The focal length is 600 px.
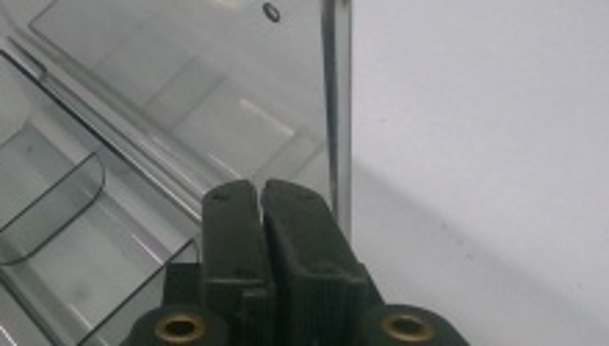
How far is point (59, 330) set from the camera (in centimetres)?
21.5

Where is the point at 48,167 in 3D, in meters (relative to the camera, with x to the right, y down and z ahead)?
(-0.115, -0.003, 0.257)

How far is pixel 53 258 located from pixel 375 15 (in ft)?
0.620

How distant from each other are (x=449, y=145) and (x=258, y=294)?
0.653 feet

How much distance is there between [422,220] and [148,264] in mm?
108

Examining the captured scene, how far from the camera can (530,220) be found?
9.60 inches

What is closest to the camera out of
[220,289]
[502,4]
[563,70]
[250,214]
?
[220,289]

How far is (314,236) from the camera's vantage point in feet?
0.289

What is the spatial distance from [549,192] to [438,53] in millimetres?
80

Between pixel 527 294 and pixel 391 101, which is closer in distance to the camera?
pixel 527 294

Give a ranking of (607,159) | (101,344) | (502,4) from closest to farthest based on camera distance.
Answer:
1. (101,344)
2. (607,159)
3. (502,4)

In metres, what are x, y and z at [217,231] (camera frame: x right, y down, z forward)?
(-0.013, 0.009, 0.090)

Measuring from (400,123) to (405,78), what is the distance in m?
0.025

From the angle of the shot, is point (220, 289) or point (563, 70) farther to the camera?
point (563, 70)

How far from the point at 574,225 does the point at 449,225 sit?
1.72 inches

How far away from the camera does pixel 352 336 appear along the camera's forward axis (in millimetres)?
74

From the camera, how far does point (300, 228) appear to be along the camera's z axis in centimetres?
9.0

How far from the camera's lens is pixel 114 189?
25.0cm

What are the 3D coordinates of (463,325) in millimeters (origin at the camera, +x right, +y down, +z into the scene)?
(54, 53, 221)

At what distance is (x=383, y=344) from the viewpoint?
7.0cm

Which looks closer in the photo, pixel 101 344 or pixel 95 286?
pixel 101 344

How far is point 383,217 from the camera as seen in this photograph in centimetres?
24.4

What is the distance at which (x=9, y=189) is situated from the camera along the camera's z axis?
0.822ft
